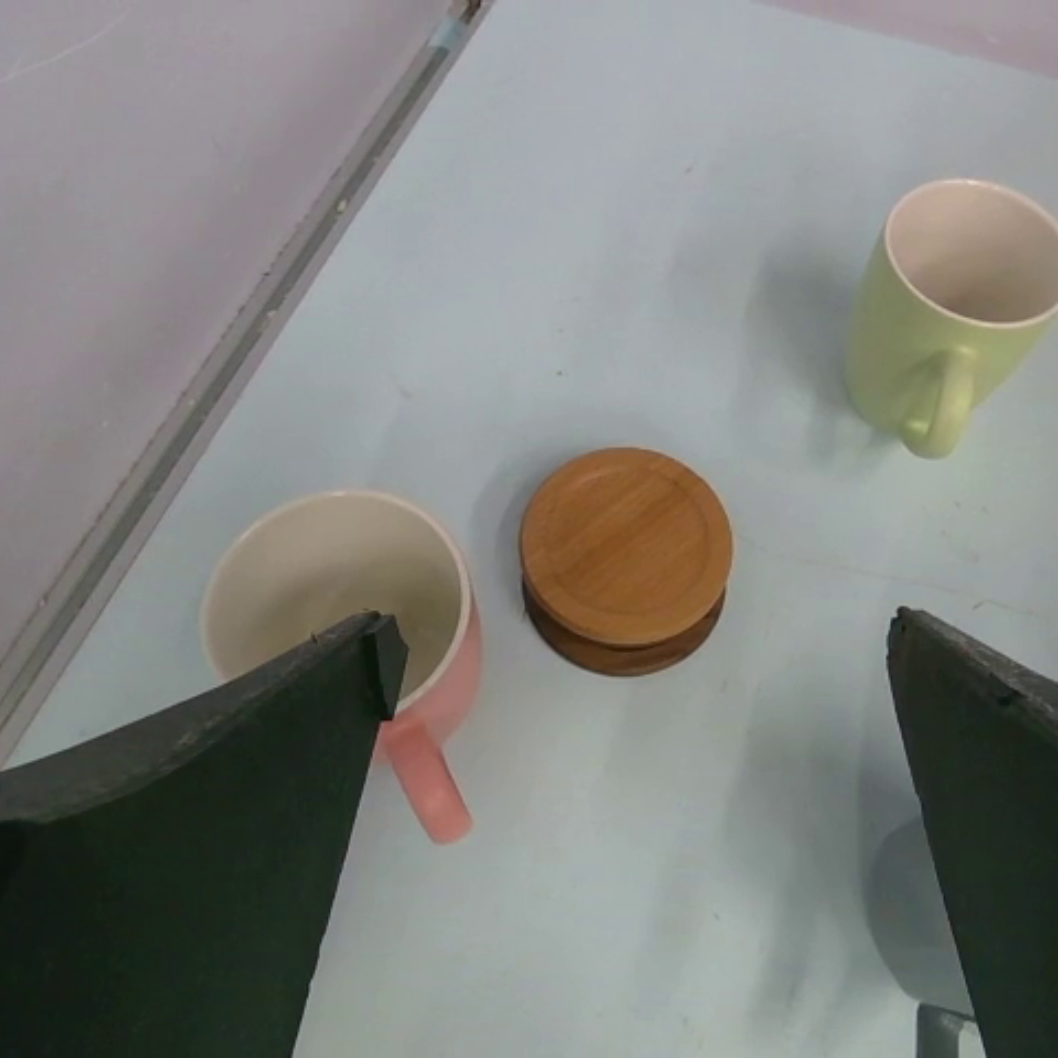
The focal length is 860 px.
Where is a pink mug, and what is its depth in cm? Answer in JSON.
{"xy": [333, 556], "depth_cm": 30.5}
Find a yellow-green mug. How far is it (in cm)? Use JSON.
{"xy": [970, 274], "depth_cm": 39.9}
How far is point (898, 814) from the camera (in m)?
0.351
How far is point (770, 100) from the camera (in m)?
0.541
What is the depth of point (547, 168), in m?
0.503
